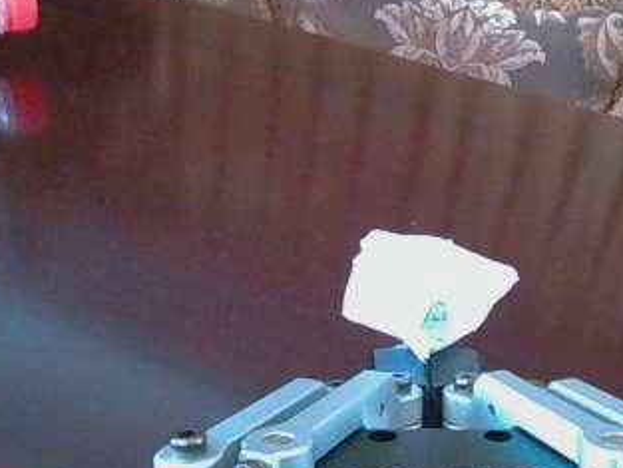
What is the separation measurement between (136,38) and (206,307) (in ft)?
0.877

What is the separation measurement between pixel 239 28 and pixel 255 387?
332 mm

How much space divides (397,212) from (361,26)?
1.145 meters

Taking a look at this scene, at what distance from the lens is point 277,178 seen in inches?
14.44

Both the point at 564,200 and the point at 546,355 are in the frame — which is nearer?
the point at 546,355

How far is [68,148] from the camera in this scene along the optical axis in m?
0.373

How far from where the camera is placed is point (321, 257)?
0.316 m

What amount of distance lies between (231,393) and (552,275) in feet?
0.468

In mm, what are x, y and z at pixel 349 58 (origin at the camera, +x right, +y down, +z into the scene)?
(25, -113, 497)

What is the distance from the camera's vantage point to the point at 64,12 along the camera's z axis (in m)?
0.522

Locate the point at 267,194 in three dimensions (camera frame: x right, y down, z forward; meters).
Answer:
(-0.019, -0.018, 0.354)

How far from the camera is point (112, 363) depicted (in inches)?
10.22

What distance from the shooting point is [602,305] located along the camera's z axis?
30.1 cm

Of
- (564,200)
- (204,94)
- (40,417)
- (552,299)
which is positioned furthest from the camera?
(204,94)

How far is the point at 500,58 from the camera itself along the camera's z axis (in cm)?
137.2

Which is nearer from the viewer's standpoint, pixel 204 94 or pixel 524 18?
pixel 204 94

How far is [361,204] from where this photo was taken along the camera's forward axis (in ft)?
1.157
